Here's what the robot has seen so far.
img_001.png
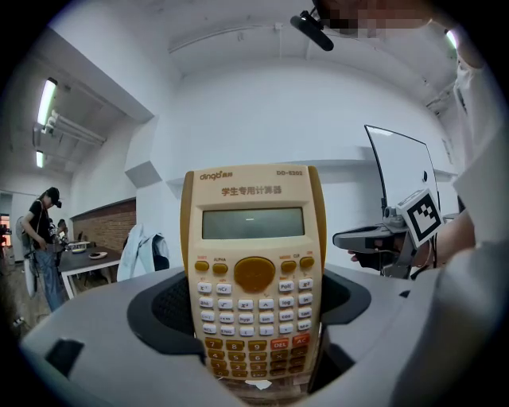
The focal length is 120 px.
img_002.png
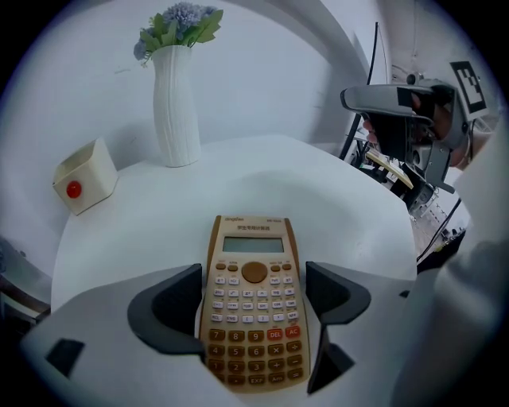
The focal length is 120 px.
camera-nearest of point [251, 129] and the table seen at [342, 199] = table seen at [342, 199]
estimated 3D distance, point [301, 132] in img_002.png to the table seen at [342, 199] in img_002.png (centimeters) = 81
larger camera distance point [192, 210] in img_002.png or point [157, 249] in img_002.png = point [192, 210] in img_002.png
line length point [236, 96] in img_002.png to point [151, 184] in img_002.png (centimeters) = 47
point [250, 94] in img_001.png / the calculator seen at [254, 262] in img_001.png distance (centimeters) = 148
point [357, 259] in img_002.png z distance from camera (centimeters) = 11
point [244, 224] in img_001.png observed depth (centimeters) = 9
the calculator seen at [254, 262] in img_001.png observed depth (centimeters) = 8
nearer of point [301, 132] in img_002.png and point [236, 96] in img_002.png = point [236, 96] in img_002.png
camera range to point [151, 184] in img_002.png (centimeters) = 20
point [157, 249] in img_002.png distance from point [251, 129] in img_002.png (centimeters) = 62
